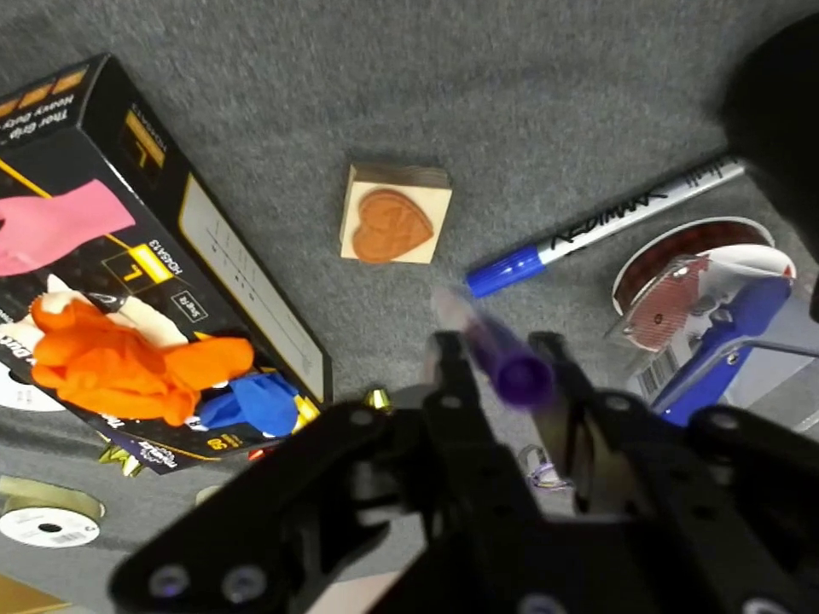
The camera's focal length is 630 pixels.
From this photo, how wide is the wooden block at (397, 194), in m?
0.055 metres
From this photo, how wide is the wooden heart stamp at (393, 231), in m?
0.041 metres
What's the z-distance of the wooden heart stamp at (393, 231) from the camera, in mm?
336 millimetres
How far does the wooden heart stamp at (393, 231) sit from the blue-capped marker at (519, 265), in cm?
8.6 centimetres
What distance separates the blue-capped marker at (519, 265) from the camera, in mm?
374 millimetres
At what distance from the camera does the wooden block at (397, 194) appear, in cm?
32.3 centimetres
